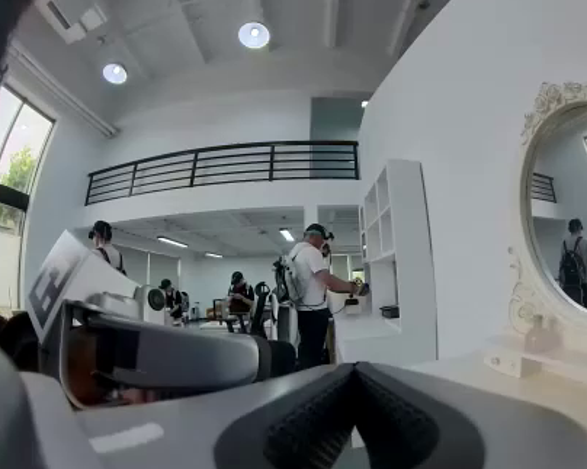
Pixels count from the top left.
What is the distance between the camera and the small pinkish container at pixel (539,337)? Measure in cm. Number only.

30.2

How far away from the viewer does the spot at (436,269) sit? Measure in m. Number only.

1.110

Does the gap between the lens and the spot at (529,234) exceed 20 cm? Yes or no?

yes

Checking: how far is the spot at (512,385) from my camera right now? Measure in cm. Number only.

31.3

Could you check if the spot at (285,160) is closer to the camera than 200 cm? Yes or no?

no

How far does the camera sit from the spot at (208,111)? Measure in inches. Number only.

180.0

